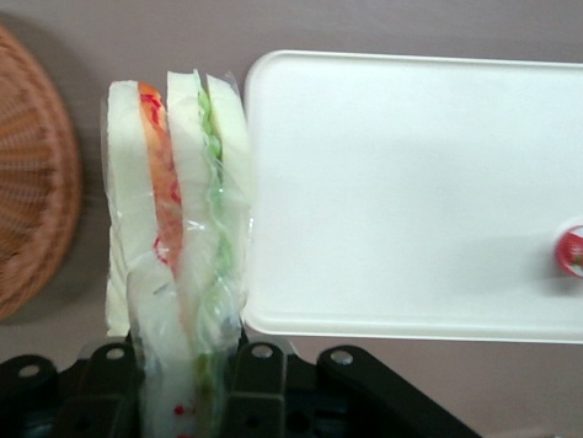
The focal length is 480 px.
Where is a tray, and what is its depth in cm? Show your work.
Pixel: (443, 186)
Opposite edges: (435, 338), (444, 59)
Size in the image = √((444 - 435)² + (338 - 59)²) = 279 px
True size ≈ 26.8 cm
Depth = focal length × true size / size in the image = 480 × 26.8 / 279 = 46.1 cm
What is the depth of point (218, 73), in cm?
42.5
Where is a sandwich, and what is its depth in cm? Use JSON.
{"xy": [174, 211], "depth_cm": 13.4}
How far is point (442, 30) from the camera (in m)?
0.419
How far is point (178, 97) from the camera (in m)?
0.157
